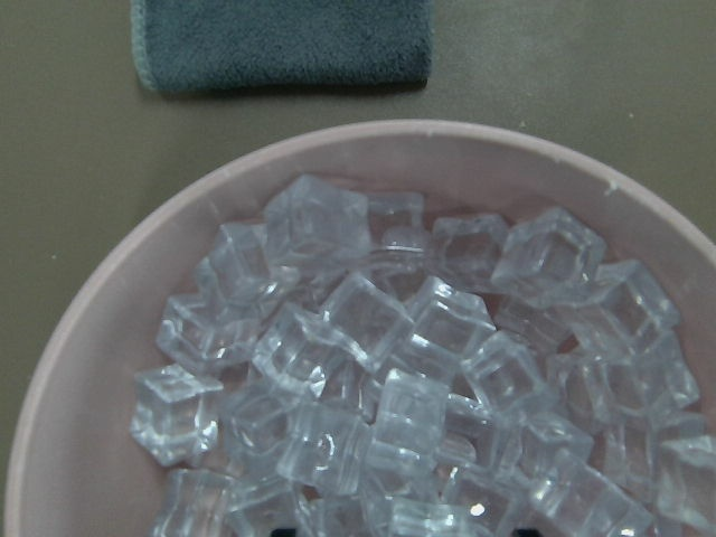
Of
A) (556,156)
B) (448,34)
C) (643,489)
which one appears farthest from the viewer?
(448,34)

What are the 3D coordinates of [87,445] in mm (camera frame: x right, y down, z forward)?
(-78, 51, 148)

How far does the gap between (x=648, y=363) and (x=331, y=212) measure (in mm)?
103

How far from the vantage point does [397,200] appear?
156mm

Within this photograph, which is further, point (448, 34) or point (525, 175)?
point (448, 34)

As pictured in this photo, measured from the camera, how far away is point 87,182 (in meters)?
0.23

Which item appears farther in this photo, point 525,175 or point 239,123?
point 239,123

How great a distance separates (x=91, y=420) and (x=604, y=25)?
0.811ft

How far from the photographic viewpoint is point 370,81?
0.708 ft

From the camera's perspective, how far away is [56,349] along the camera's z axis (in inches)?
4.93

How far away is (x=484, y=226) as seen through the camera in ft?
0.54

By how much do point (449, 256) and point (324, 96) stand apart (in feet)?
0.32

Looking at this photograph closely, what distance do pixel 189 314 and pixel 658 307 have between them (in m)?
0.14

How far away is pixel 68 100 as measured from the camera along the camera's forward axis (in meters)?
0.23

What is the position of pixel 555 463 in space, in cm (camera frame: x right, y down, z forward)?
(6.2, 6.2, 16.4)

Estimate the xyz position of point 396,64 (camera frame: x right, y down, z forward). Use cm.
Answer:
(1.5, -8.3, 21.1)

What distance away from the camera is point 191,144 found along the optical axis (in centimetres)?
22.5

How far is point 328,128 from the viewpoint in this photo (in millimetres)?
223

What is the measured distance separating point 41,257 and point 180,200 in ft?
0.46

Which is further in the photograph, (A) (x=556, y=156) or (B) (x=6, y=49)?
(B) (x=6, y=49)

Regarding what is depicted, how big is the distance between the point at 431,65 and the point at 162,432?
172mm

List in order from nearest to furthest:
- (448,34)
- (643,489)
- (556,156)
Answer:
(556,156)
(643,489)
(448,34)

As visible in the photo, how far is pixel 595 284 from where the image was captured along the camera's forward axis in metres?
0.15
